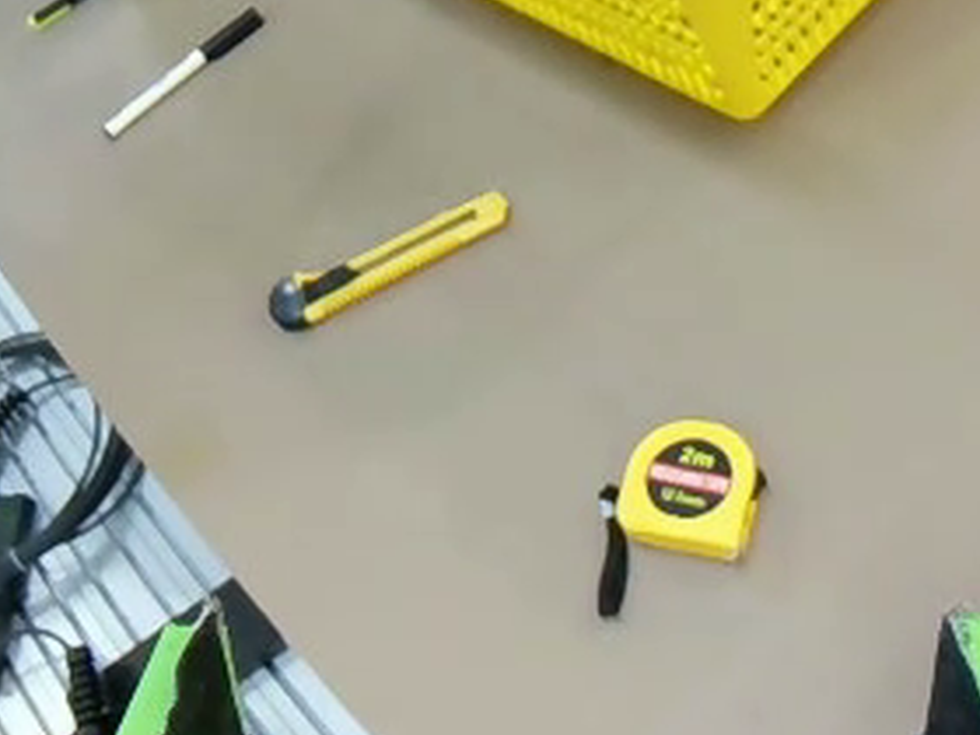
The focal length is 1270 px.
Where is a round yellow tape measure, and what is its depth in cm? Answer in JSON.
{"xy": [691, 484], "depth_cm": 54.6}
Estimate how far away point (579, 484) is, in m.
0.587
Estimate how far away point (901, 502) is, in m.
0.535
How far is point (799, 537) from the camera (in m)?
0.539
